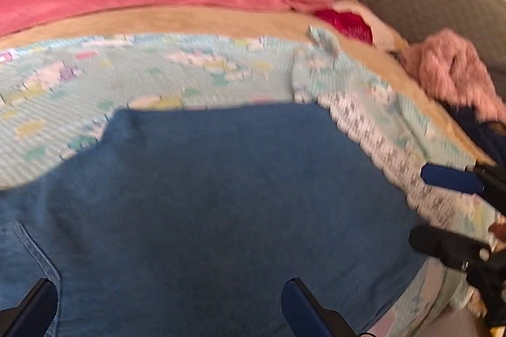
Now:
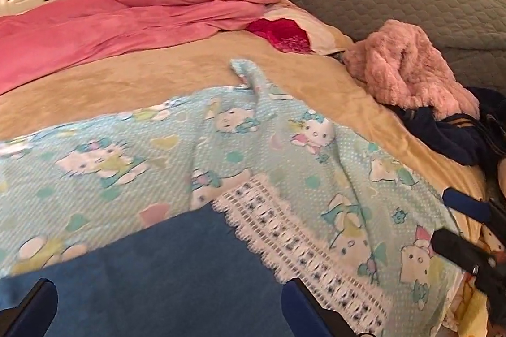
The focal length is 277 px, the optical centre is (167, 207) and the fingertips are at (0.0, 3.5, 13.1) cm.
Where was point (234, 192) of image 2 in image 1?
[333, 97]
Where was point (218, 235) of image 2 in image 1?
[324, 121]
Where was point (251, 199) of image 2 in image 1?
[345, 106]
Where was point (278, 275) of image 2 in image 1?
[374, 159]
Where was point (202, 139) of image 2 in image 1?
[297, 65]
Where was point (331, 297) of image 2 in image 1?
[414, 187]
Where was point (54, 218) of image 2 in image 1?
[166, 87]
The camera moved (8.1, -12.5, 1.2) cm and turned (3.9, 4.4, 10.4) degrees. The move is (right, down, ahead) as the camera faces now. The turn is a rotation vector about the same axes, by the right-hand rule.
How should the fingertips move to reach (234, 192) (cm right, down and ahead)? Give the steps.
Same point in image 1: (333, 97)
Lens distortion: too large to triangulate
Depth by eye ~ 28.0 cm
Right of the camera = (x - centre x) * depth / focal length = (234 - 167) * 28.0 / 277 = 6.8 cm
Down from the camera = (y - centre y) * depth / focal length = (192 - 207) * 28.0 / 277 = -1.5 cm
From the fingertips = (right, down, depth) - fingertips = (6.8, -1.5, 28.0) - (0.0, 3.5, 13.1) = (6.8, -5.0, 14.9) cm
Is that point where the fingertips would close? no
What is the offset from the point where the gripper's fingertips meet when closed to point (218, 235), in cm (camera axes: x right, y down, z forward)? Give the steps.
Same point in image 1: (324, 121)
Lens distortion: too large to triangulate
Depth by eye ~ 25.4 cm
Right of the camera = (x - centre x) * depth / focal length = (218 - 167) * 25.4 / 277 = 4.7 cm
Down from the camera = (y - centre y) * depth / focal length = (235 - 207) * 25.4 / 277 = 2.6 cm
From the fingertips = (right, down, depth) - fingertips = (4.7, 2.6, 25.4) - (0.0, 3.5, 13.1) = (4.7, -0.9, 12.3) cm
Is that point where the fingertips would close? no
